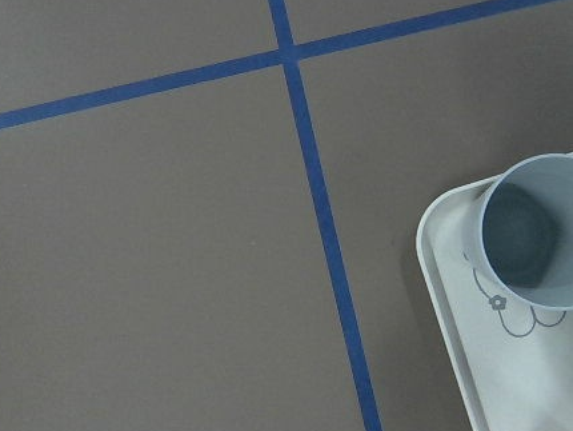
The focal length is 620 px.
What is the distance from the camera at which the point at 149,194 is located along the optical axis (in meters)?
0.395

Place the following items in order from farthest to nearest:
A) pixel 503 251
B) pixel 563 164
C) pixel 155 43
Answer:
pixel 155 43 → pixel 503 251 → pixel 563 164

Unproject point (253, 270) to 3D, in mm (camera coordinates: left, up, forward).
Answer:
(20, -34, 390)

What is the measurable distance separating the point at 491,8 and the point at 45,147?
0.980 feet

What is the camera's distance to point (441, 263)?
0.383m

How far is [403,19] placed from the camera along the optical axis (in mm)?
396

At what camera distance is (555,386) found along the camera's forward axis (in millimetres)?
376

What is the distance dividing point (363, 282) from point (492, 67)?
160 millimetres

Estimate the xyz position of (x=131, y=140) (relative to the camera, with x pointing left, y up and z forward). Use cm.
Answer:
(9.9, 4.8, 39.8)

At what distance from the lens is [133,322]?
39.1 cm

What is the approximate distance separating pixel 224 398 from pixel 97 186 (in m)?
0.155

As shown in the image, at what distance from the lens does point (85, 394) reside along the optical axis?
15.34 inches

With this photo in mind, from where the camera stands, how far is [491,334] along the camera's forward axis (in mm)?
379

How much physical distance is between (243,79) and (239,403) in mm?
204

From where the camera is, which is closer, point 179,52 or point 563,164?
point 563,164

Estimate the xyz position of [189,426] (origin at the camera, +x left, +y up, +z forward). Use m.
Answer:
(0.060, -0.130, 0.386)

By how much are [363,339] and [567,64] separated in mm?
217

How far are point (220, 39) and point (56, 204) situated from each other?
149 millimetres

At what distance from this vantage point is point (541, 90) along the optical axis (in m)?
0.390

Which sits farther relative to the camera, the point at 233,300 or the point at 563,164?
the point at 233,300

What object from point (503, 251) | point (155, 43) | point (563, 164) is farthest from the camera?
point (155, 43)

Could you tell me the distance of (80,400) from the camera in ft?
1.278

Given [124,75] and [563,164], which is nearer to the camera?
[563,164]
